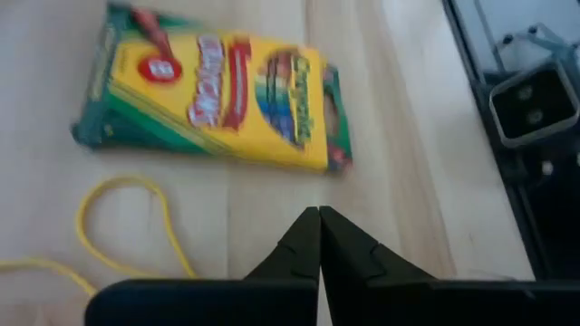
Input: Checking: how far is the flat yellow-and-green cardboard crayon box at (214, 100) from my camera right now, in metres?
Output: The flat yellow-and-green cardboard crayon box at (214, 100) sits about 0.13 metres away.
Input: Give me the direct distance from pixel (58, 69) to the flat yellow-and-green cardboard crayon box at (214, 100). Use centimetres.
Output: Around 7 centimetres, point to point.
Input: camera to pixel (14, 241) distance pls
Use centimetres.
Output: Approximately 10 centimetres.
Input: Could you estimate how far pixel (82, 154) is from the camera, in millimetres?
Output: 116 millimetres, roughly.
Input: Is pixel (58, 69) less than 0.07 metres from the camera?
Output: No.
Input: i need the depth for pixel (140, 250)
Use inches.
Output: 4 inches.
